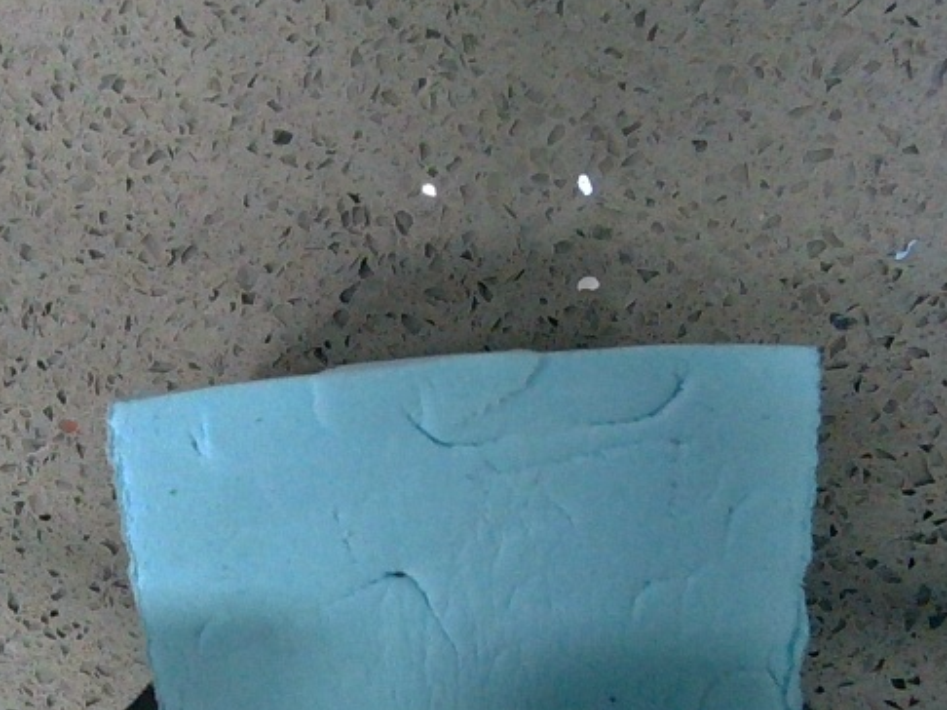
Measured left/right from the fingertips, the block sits 0.002 m to the right.
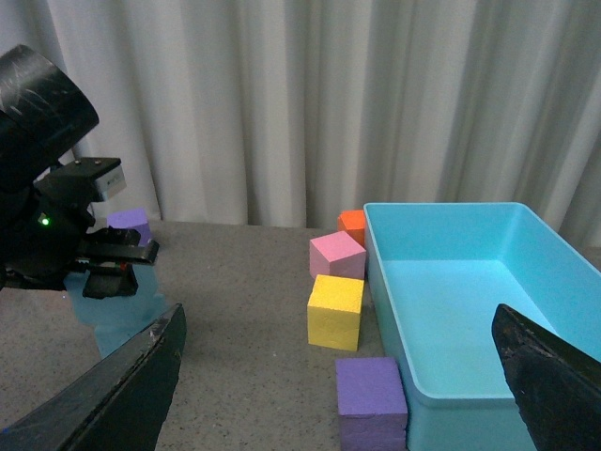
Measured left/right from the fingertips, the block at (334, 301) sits 0.029 m to the right.
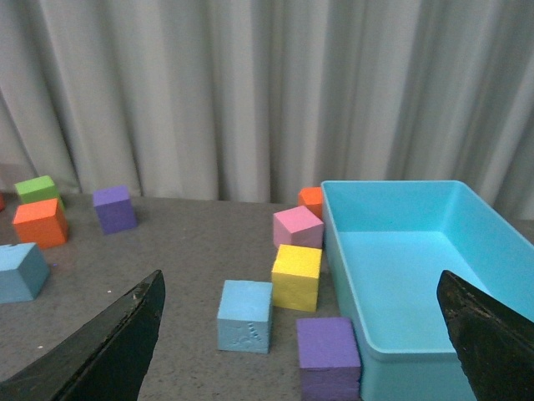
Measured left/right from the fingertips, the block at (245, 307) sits 0.034 m to the left.
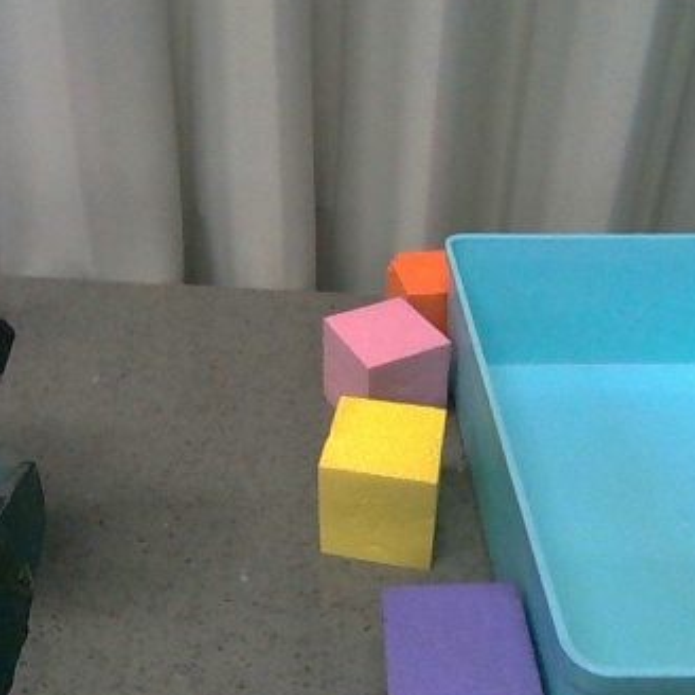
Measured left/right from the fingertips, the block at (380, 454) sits 0.029 m to the right.
